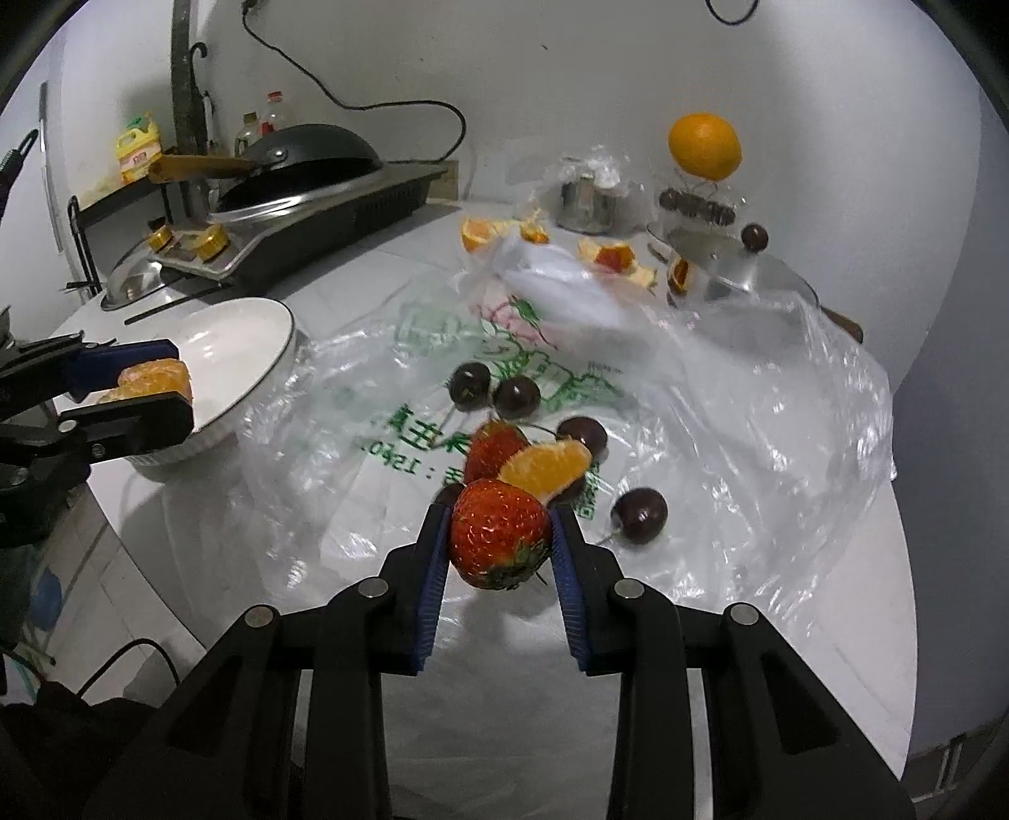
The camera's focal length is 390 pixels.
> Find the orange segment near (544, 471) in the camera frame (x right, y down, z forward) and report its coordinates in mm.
(20, 26, 169)
